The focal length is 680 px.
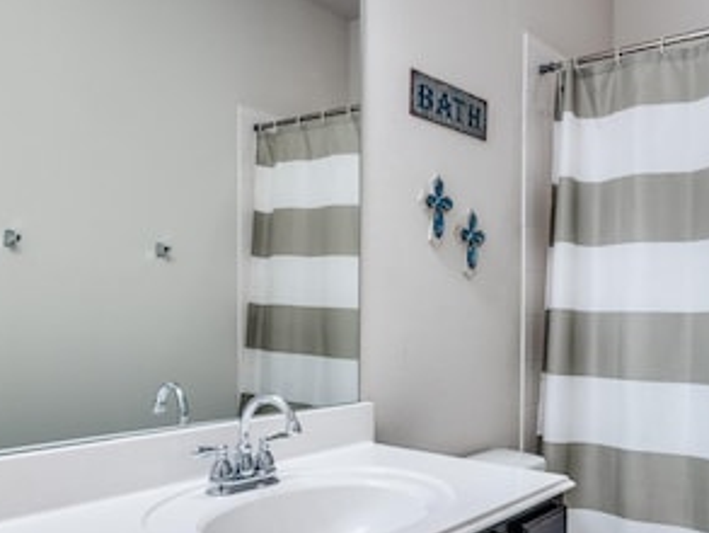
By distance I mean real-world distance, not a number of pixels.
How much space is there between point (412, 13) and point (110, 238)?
3.38 ft

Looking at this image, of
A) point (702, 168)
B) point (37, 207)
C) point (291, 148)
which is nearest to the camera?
point (37, 207)

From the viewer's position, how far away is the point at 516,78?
223cm

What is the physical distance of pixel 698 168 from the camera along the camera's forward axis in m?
2.00

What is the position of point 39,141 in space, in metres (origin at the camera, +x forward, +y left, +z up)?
(1.18, 0.52, 0.20)

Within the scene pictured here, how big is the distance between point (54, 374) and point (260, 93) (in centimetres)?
74

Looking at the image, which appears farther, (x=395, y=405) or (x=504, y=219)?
(x=504, y=219)

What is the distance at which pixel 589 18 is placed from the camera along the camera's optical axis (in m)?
2.67

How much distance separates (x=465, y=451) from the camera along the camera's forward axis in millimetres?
1946

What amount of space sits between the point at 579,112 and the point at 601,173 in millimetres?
223

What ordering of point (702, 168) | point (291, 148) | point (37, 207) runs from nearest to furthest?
1. point (37, 207)
2. point (291, 148)
3. point (702, 168)

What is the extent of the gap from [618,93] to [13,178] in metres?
1.79

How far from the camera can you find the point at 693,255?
1.99 meters

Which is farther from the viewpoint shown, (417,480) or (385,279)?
(385,279)

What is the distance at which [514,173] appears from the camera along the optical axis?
221cm

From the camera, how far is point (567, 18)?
8.24 feet

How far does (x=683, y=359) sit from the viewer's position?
197cm

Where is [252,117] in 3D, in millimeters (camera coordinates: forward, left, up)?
(1529, 217, 320)

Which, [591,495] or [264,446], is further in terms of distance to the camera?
[591,495]

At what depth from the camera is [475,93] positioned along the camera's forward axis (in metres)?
2.04

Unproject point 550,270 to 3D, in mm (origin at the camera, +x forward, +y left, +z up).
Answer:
(2260, -666, -18)

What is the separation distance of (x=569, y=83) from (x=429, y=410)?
1.21 meters

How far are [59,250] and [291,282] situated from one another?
0.51m
